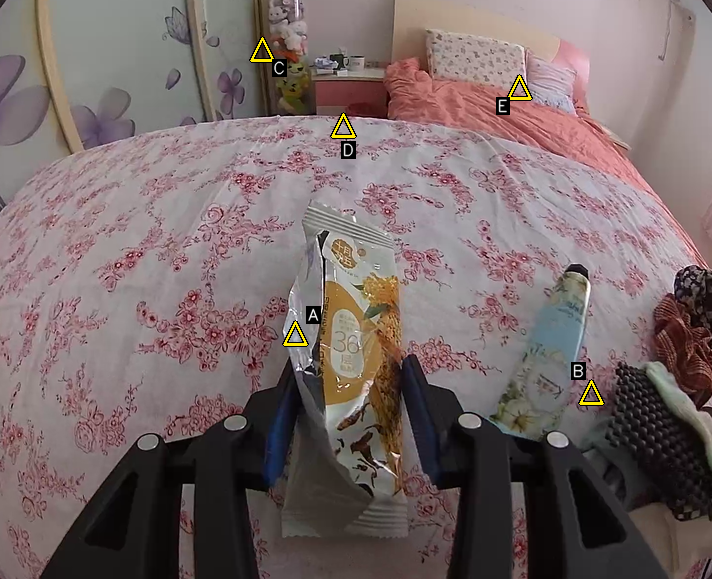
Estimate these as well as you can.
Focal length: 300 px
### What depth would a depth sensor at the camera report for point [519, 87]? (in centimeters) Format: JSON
{"value_cm": 138.2}

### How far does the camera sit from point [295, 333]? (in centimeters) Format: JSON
{"value_cm": 10.7}

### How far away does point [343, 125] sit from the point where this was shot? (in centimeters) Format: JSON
{"value_cm": 29.0}

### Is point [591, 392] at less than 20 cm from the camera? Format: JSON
{"value": true}

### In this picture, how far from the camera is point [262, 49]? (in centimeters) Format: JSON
{"value_cm": 149.8}

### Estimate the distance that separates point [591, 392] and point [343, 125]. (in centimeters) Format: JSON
{"value_cm": 31.8}

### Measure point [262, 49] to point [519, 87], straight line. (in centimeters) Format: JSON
{"value_cm": 169.9}

